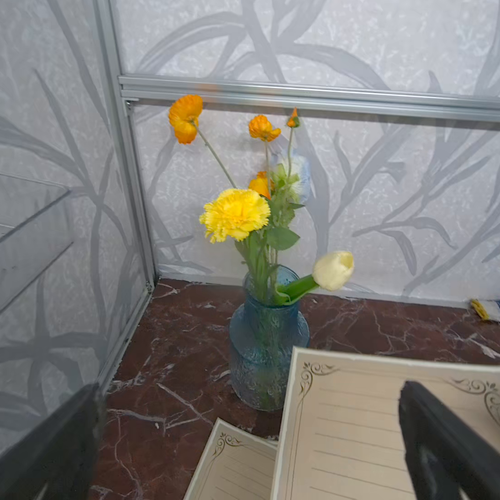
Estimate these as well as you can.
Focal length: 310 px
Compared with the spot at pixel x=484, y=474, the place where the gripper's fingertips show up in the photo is higher.
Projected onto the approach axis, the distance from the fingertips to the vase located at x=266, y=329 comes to 24.6cm.
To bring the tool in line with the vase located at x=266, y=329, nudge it right.
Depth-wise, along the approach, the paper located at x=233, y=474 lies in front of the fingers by 16.0cm.
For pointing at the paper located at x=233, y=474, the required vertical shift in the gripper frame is down.
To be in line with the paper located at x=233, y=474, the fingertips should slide 2.4cm to the left.
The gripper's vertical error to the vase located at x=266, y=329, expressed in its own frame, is 21.7cm down.
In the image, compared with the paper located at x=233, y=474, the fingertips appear higher.
